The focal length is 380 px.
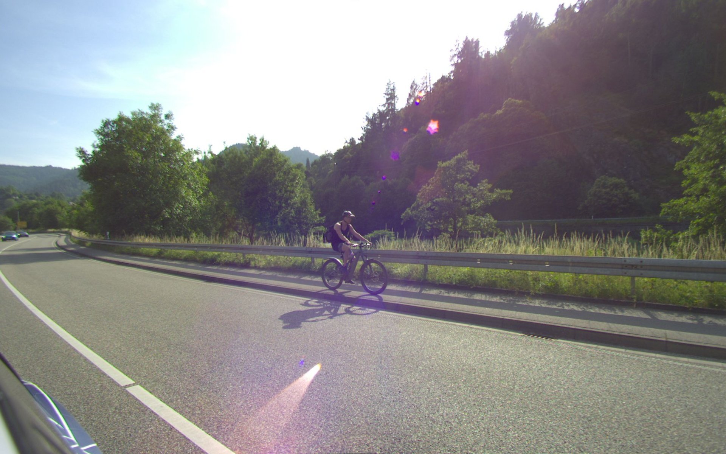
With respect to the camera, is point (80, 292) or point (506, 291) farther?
point (80, 292)

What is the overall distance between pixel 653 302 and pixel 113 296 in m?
11.2

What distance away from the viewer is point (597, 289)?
6.55 meters

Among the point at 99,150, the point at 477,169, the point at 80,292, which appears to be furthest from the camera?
the point at 99,150

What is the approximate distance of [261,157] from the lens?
41272mm

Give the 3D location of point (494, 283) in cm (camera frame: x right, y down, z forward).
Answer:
(280, 115, 773)

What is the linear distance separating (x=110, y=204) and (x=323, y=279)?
27.6m

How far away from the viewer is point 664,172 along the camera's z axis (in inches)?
2715

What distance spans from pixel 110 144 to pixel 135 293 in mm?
26625

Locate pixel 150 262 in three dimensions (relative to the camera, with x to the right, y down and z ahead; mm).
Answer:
(-10228, 1768, 18660)

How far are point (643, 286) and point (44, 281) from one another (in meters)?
16.5

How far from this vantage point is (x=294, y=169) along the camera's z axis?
138ft

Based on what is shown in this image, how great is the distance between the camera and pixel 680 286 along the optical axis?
5941 millimetres

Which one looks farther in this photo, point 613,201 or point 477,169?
point 613,201

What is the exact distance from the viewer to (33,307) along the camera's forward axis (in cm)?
793

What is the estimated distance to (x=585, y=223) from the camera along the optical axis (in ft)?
211

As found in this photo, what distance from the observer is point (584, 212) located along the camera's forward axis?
73144 mm

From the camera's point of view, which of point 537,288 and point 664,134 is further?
point 664,134

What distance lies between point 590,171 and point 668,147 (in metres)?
13.4

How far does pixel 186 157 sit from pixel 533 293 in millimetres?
30656

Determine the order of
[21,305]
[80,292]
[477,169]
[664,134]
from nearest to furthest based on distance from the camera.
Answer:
[21,305] < [80,292] < [477,169] < [664,134]

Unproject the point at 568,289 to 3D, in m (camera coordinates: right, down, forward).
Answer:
(3.86, 1.14, 6.90)

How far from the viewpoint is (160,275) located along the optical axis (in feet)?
47.3
